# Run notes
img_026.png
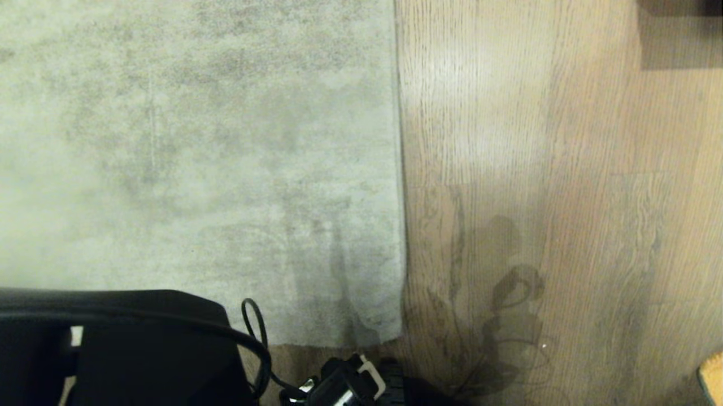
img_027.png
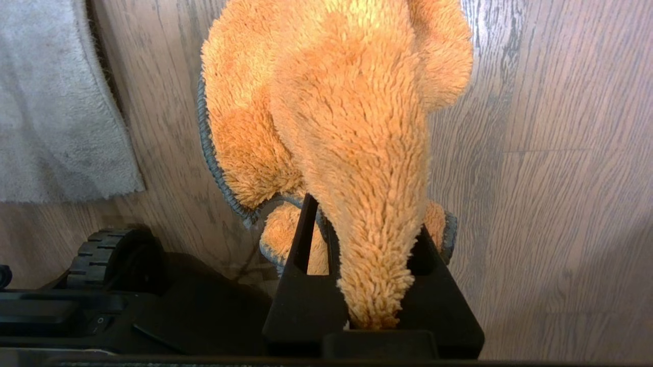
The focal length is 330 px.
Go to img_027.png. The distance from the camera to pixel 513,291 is 0.57 metres.
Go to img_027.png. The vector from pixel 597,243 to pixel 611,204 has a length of 0.07 metres.
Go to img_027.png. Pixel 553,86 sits 0.42 metres from the camera.
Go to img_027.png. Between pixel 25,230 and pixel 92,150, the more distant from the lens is pixel 25,230.
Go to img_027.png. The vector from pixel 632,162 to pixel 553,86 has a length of 0.18 metres.
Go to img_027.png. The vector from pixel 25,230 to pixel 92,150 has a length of 0.23 metres.
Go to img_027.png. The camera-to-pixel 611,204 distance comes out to 0.49 metres.
